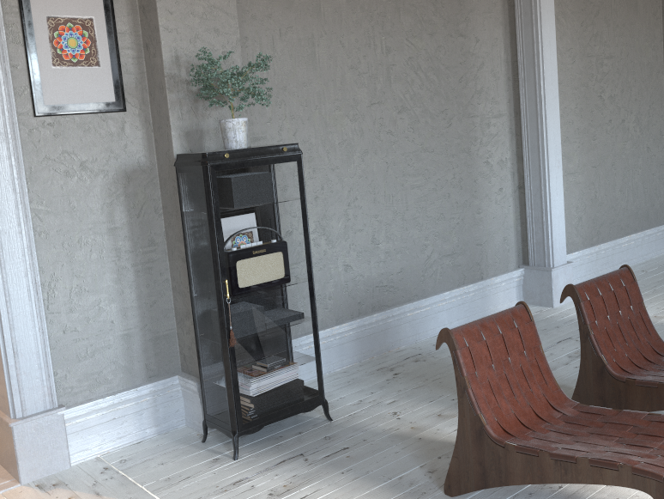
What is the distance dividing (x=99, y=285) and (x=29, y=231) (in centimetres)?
45

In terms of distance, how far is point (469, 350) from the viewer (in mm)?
3000

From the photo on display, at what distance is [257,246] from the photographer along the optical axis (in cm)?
367

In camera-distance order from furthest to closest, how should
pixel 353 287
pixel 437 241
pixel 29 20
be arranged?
pixel 437 241
pixel 353 287
pixel 29 20

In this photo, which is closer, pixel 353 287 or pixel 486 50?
pixel 353 287

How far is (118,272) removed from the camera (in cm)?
389

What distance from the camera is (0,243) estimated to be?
3497mm

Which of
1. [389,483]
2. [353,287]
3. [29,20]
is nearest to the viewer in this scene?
[389,483]

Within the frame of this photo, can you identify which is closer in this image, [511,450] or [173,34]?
[511,450]

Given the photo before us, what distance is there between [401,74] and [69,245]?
2.47 meters

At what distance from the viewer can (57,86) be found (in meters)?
3.62

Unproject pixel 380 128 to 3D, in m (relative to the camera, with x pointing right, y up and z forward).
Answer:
(0.32, 0.79, 4.96)

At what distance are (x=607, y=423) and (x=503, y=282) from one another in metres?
2.96

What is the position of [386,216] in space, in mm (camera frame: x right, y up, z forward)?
(363, 218, 5048)

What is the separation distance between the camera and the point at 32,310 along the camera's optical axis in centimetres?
361

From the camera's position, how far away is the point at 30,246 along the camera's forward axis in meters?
3.59

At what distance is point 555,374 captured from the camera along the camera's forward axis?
14.4 feet

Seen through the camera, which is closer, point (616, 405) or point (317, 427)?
point (616, 405)

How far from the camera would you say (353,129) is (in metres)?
4.81

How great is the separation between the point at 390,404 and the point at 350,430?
0.39 metres

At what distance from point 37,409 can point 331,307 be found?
72.6 inches

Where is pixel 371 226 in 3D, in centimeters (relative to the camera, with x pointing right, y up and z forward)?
(26, 15, 497)

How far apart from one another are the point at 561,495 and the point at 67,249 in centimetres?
250
